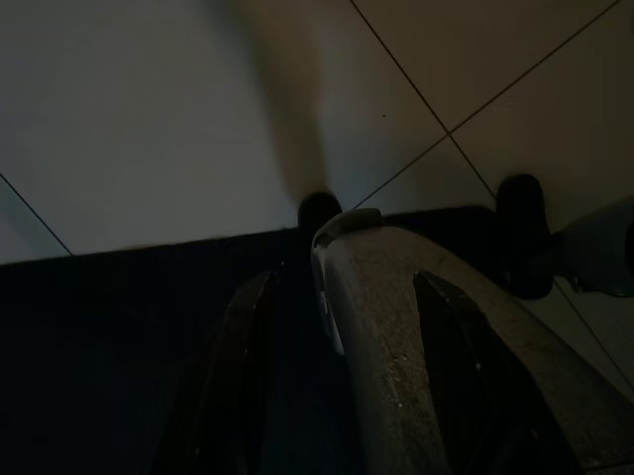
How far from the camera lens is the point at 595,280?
402 mm

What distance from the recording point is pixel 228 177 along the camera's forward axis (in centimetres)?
57.5

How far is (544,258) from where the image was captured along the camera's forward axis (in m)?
0.507

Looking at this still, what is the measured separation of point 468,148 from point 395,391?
1.745 ft

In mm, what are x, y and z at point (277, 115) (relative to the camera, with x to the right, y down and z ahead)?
(-56, -172, 557)

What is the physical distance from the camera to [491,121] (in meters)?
0.568

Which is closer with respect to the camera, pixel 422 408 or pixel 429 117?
pixel 422 408

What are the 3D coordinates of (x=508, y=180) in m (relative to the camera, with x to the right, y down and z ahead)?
(0.281, -0.085, 0.582)

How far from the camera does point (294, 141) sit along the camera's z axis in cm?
56.6

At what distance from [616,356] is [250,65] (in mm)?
707

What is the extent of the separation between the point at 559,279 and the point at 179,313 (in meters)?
0.573

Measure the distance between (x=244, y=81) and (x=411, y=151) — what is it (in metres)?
0.256

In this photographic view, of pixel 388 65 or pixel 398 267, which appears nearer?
pixel 398 267

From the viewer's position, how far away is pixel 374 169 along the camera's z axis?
0.578 metres

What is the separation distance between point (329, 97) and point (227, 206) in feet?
0.701

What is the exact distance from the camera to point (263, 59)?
1.767ft

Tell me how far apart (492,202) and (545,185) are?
0.082 m

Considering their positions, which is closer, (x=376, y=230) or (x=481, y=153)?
(x=376, y=230)

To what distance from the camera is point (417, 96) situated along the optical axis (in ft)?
1.833

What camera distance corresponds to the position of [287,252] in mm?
571

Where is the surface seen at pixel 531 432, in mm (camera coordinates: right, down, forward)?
(34, 31, 63)

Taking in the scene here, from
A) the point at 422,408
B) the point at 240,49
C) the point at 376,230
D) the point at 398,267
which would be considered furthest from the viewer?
the point at 240,49

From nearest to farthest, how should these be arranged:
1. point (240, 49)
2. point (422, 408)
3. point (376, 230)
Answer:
point (422, 408), point (376, 230), point (240, 49)
